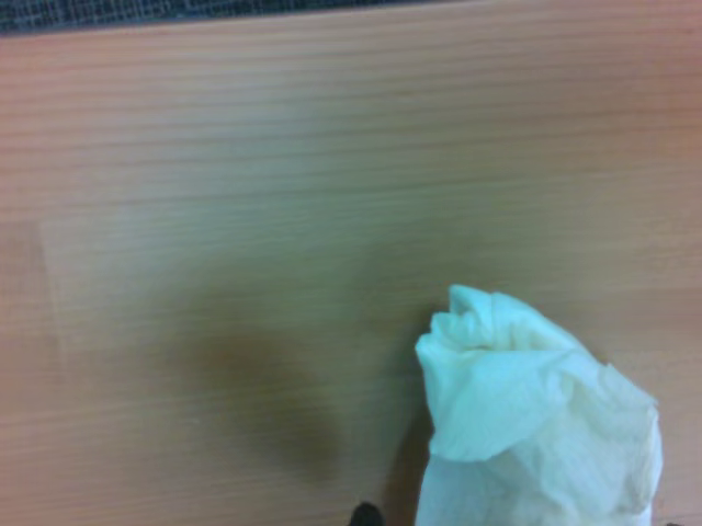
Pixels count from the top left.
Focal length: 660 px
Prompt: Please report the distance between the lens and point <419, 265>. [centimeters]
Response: 12.5

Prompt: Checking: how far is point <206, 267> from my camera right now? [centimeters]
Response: 12.2

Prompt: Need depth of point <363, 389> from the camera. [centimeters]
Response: 12.8

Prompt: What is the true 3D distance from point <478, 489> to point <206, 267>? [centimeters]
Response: 6.2

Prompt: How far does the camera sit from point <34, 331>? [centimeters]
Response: 12.2

